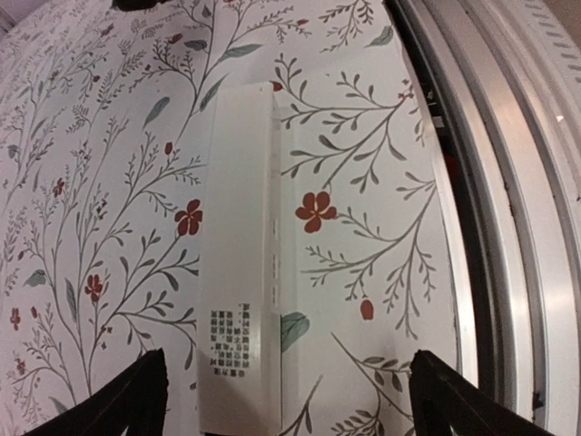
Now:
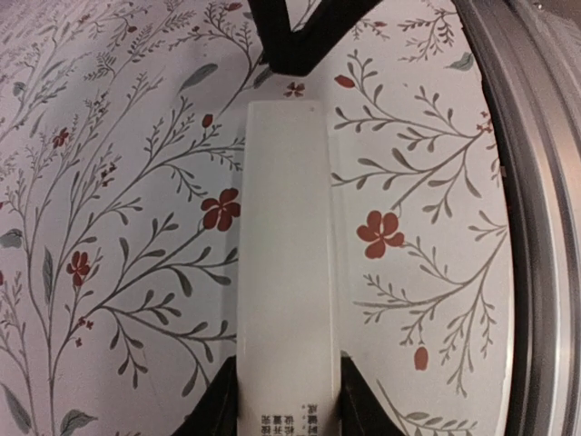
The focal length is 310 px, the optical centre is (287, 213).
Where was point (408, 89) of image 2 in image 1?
[330, 77]
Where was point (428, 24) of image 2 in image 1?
[347, 8]
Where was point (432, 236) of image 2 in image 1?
[362, 204]
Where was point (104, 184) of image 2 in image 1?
[101, 218]
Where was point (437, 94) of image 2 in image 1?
[357, 74]
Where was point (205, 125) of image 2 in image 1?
[167, 152]
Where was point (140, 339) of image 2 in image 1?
[148, 331]
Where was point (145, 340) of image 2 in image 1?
[152, 331]
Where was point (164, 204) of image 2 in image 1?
[147, 223]
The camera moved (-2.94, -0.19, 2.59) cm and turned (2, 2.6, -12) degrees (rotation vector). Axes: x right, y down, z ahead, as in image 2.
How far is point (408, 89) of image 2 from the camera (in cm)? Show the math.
In image 1: (330, 77)
Lens distortion: too large to triangulate
Depth ≈ 13.9 cm
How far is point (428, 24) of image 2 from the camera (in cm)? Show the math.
In image 1: (347, 8)
Lens distortion: too large to triangulate
Depth ≈ 16.1 cm
